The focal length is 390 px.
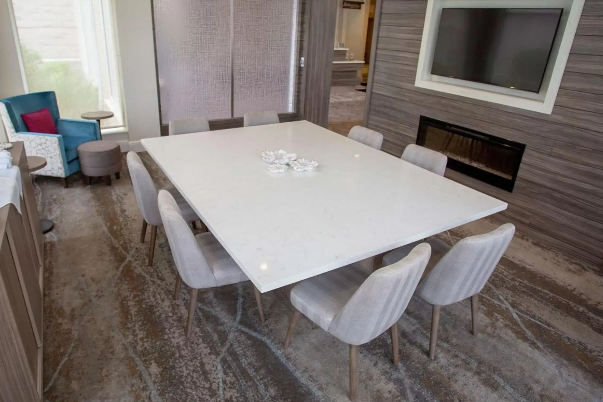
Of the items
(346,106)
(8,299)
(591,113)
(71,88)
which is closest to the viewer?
(8,299)

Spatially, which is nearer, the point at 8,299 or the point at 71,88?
the point at 8,299

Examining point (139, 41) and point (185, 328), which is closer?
point (185, 328)

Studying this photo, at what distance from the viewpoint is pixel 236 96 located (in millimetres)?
5810

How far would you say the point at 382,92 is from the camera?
4739 mm

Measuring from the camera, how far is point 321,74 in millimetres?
6123

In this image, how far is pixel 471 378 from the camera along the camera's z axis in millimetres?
2120

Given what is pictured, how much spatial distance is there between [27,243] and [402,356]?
216 cm

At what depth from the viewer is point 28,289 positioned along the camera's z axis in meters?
1.85

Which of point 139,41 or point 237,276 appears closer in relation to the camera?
point 237,276

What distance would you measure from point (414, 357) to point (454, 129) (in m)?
2.56

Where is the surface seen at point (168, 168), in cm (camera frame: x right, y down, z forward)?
(-88, -22, 250)

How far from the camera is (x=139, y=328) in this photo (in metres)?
2.23

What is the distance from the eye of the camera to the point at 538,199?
343 centimetres

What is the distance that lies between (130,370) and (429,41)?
13.1 feet

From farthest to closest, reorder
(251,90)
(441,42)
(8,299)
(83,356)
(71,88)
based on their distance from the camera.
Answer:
(251,90) > (71,88) > (441,42) > (83,356) > (8,299)

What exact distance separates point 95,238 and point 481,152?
3.56 metres

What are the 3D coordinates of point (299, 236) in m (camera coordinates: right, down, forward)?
(-0.01, 0.16, 1.80)

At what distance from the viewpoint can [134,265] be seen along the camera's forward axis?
2.76 m

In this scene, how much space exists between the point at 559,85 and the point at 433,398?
254 centimetres

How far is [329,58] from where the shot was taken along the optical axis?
19.9 feet

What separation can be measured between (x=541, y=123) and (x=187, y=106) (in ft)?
13.9

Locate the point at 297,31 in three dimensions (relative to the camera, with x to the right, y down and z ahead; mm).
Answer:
(-68, -2656, 5992)
